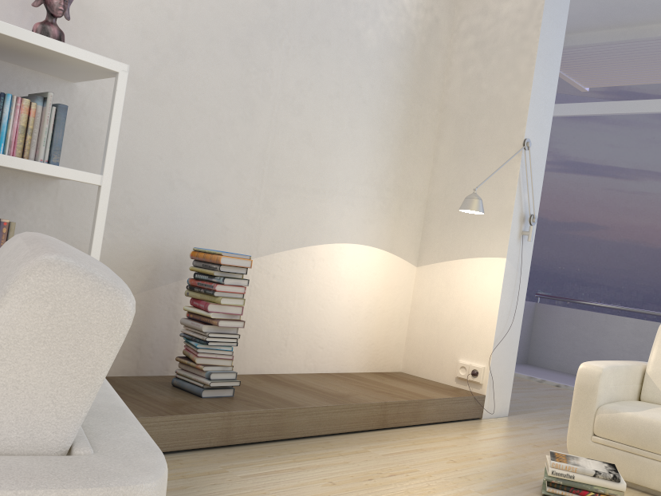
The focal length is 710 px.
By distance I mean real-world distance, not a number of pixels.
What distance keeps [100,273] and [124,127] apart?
257 centimetres

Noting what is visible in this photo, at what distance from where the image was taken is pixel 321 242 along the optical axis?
14.7 feet

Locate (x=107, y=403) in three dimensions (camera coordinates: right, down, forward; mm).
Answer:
(-395, 276, 1238)

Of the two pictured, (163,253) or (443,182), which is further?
(443,182)

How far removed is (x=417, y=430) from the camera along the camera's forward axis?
4099 millimetres

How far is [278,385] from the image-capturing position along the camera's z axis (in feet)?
12.9

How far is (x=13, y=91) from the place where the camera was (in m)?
2.99

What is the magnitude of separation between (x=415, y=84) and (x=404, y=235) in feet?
3.51

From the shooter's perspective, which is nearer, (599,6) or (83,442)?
(83,442)

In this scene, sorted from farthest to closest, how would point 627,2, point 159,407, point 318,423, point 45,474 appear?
point 627,2 > point 318,423 > point 159,407 > point 45,474

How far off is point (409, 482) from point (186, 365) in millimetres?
1200

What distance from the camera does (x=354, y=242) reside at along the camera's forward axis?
185 inches

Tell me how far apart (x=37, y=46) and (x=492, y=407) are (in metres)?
3.61

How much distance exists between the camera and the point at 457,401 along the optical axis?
4483mm

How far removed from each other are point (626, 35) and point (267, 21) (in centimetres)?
453

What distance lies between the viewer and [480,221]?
492cm

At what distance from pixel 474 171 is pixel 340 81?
1.20 meters

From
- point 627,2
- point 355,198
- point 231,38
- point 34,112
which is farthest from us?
point 627,2

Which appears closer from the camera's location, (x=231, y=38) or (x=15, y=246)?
(x=15, y=246)

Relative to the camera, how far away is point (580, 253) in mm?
11008

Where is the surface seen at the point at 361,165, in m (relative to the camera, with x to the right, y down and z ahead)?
(0.20, -0.54, 4.68)

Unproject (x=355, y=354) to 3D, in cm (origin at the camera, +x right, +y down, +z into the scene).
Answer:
(17, 73, 482)

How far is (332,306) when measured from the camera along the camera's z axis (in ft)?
15.1
